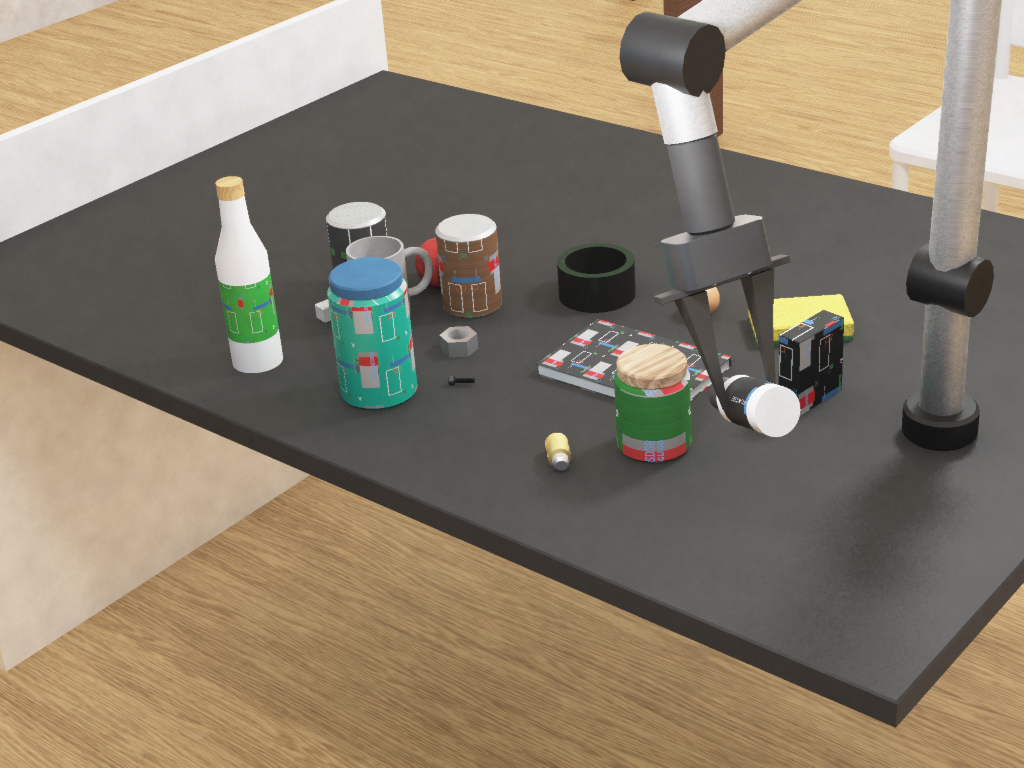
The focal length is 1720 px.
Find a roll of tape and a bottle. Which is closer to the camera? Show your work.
Roll of tape: pixel (596, 277), depth ≈ 207.1 cm
Bottle: pixel (758, 405), depth ≈ 143.6 cm
Comparison: 143.6 < 207.1
Closer to the camera: bottle
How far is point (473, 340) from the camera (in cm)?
202.3
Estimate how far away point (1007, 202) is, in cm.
381.9
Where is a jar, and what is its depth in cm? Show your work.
Pixel: (652, 403)
Endpoints: (652, 344), (652, 462)
Span in pixels = 462 - 344 = 118 px
Physical span ≈ 12.3 cm
Depth = focal length × physical span / span in pixels = 1720 × 12.3 / 118 = 179.3 cm
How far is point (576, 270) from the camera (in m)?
2.15
